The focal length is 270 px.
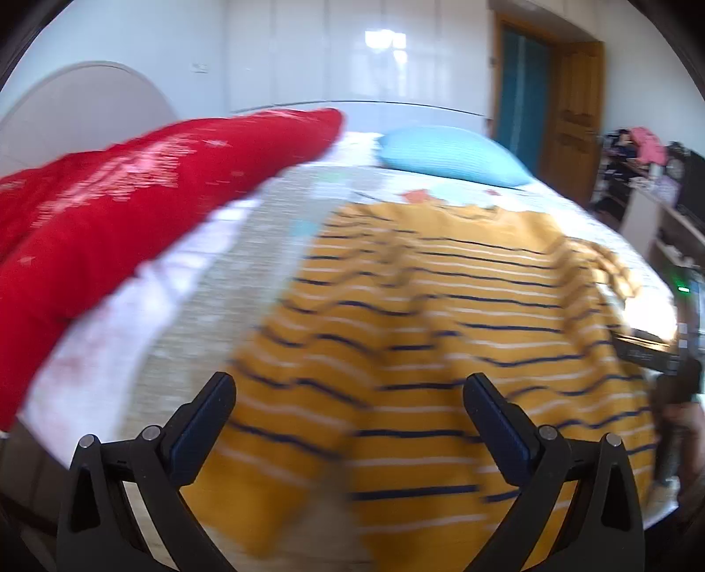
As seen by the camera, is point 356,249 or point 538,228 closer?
point 356,249

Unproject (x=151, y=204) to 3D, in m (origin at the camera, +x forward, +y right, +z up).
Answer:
(0.297, -0.285, 0.129)

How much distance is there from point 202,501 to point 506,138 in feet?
11.836

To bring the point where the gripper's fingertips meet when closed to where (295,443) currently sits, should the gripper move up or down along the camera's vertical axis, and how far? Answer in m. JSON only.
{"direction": "down", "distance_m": 0.063}

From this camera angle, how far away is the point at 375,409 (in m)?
0.175

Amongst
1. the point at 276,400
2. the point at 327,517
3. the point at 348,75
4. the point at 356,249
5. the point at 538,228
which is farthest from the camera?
the point at 348,75

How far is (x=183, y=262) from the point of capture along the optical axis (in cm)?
33.9

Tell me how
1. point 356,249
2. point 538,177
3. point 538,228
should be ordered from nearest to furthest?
1. point 356,249
2. point 538,228
3. point 538,177

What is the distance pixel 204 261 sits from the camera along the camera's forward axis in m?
0.340

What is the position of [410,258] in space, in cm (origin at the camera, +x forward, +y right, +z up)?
(31.7, 7.3, 4.3)

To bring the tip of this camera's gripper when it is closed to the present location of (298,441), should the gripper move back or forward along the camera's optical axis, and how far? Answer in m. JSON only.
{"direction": "forward", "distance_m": 0.026}

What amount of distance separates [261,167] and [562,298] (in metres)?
0.591

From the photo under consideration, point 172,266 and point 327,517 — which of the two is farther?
point 172,266

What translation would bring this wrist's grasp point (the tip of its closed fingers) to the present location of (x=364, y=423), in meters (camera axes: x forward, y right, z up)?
(0.035, 0.010, -0.052)

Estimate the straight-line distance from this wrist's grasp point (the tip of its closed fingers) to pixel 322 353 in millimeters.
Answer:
90

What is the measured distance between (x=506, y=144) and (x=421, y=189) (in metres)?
3.012

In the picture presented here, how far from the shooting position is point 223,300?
27.6 centimetres

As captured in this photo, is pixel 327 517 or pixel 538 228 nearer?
pixel 327 517

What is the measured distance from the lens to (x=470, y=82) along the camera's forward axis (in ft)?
4.861

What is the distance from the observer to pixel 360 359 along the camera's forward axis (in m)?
0.212

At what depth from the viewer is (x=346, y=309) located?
0.847 ft

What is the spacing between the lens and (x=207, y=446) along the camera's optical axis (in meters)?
0.073

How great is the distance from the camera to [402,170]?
638 millimetres

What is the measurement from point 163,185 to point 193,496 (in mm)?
397

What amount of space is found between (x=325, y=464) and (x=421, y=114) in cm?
227.0

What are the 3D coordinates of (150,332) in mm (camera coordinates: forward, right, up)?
(234, -218, -42)

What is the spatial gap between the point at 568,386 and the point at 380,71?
2.231m
